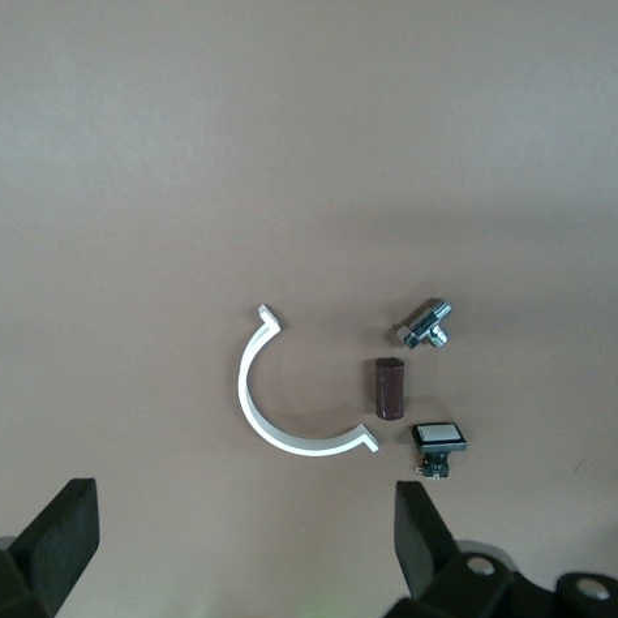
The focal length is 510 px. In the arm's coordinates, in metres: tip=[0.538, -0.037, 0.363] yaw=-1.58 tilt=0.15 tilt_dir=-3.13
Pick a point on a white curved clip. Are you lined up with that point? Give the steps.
White curved clip: at (301, 446)
Going straight down, the gripper lands at: (266, 295)
Offset right in the image ~ 0.035 m
Offset up in the image ~ -0.169 m
Image right, in the arm's axes = (cos(yaw), sin(yaw)) = (cos(-1.58), sin(-1.58)) = (-0.009, -1.000)
Image up, in the arm's axes = (-sin(yaw), cos(yaw)) = (1.000, -0.009)
Move = offset right * image right + offset up * image up = 0.035 * (-0.009, -1.000) + (-0.169) * (1.000, -0.009) = (-0.169, -0.033) m
New position = tip + move = (0.538, -0.037) + (-0.169, -0.033) = (0.369, -0.070) m
Distance to move = sqrt((-0.169)**2 + (-0.033)**2) = 0.172 m
Lined up (within 0.02 m)? 0.172 >= 0.02, so no
